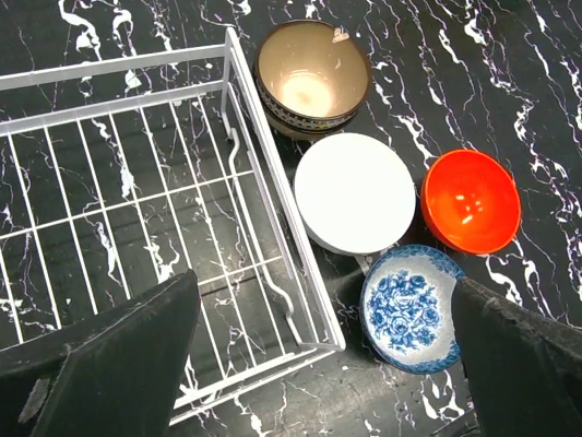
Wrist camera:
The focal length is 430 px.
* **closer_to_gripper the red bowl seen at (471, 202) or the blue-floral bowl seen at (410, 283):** blue-floral bowl
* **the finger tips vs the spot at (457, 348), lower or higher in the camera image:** higher
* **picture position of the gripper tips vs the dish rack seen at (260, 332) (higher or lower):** higher
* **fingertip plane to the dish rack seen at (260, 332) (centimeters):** 10.2
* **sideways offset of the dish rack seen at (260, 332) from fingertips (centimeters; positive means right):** -6.3
